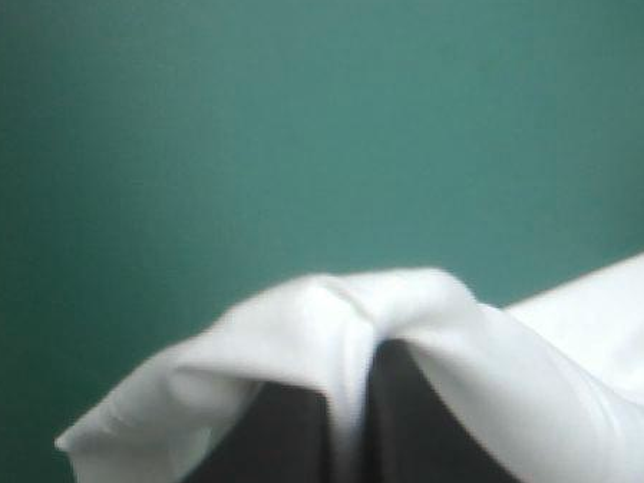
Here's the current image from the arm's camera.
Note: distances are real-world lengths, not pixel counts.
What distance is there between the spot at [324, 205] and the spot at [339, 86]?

about 6 cm

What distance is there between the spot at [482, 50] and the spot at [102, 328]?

about 22 cm

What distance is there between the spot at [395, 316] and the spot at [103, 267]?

about 21 cm

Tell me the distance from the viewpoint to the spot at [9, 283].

about 30 cm

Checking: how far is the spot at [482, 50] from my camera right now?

about 35 cm

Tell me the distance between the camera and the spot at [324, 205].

about 32 cm

